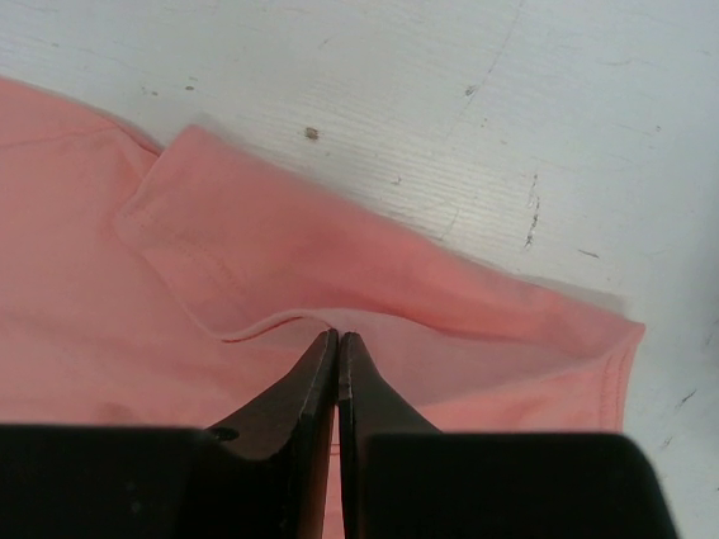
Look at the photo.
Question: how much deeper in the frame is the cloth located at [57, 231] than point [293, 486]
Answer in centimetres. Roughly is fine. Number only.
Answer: 18

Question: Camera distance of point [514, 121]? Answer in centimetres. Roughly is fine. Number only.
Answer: 23

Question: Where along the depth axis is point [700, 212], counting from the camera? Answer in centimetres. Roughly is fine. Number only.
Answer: 24

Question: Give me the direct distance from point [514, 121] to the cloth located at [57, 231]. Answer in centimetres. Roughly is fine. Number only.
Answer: 21

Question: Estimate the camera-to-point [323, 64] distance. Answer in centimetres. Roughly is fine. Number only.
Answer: 22

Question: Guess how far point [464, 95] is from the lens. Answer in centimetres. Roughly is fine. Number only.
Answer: 23

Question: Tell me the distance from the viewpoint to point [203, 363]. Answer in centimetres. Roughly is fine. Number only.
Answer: 24

